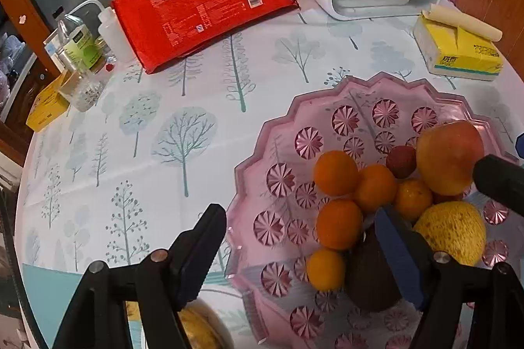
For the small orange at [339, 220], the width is 4 centimetres.
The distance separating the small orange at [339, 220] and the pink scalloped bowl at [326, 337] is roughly 10 centimetres.
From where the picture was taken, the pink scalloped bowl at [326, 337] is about 14 centimetres away.
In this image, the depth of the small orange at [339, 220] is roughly 18 centimetres.
